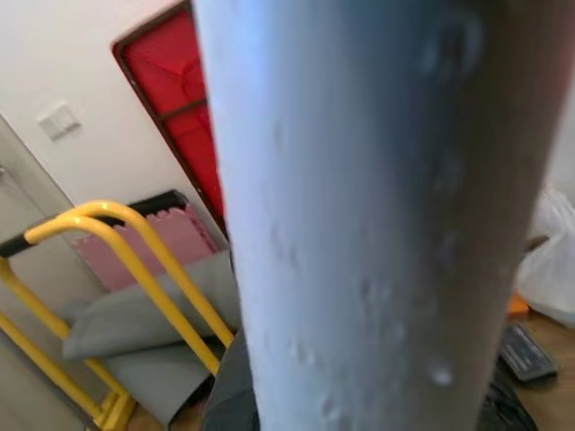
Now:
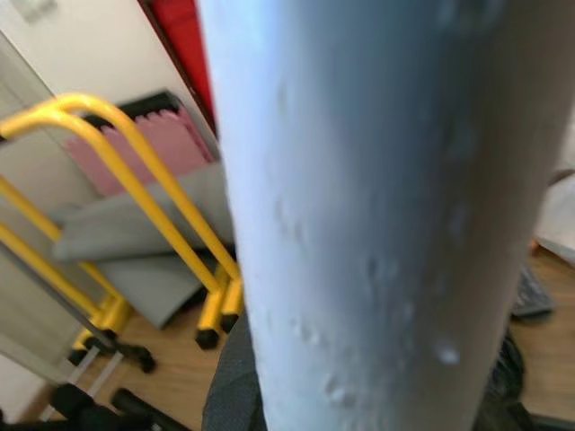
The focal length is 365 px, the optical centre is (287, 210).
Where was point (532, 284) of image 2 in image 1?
[532, 347]
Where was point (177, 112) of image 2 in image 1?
[184, 208]
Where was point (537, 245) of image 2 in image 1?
[529, 309]
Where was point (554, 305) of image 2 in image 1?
[558, 367]
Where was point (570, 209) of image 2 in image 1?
[550, 272]
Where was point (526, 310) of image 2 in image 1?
[531, 374]
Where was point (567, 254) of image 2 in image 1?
[558, 316]
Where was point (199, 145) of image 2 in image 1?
[204, 236]
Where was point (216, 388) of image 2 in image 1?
on the gripper
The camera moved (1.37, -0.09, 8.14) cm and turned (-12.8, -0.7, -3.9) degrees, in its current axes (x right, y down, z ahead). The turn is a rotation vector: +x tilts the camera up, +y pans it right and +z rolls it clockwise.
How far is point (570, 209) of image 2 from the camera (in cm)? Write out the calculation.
Match in image 1: (550, 272)
Lens distortion: small
With the camera's turn undone = (550, 272) rotated by (12.8, 0.7, 3.9) degrees = (550, 208)
Shift in x = 550 - 570 = -20 px
Pixels from centre = 550 - 287 = 263 px
Depth = (focal length * move right - pixels from centre * move ahead) / shift = (365 * 1.37 - 263 * 8.14) / (-20) = (500.05 - 2140.82) / (-20) = -1640.77 / (-20) = 82.0 cm
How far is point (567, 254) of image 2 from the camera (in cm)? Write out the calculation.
Match in image 1: (558, 316)
Lens distortion: small
With the camera's turn undone = (558, 316) rotated by (12.8, 0.7, 3.9) degrees = (548, 250)
Shift in x = 548 - 567 = -19 px
Pixels from centre = 548 - 287 = 261 px
Depth = (focal length * move right - pixels from centre * move ahead) / shift = (365 * 1.37 - 261 * 8.14) / (-19) = (500.05 - 2124.54) / (-19) = -1624.49 / (-19) = 85.5 cm
